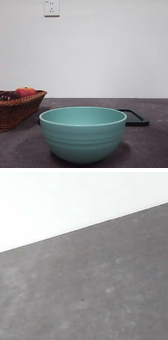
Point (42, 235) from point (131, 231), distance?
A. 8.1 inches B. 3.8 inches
A
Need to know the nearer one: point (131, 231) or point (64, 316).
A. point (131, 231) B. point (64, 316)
B
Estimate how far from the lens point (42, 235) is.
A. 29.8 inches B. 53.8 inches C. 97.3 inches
A
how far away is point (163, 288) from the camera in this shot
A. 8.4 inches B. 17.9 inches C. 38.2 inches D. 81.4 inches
B
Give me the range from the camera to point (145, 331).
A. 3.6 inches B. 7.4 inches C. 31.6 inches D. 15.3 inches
D
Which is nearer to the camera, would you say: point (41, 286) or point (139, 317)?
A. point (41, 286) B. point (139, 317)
B
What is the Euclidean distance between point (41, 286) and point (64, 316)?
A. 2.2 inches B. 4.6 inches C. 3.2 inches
B
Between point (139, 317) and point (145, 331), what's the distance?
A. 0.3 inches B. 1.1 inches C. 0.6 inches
B
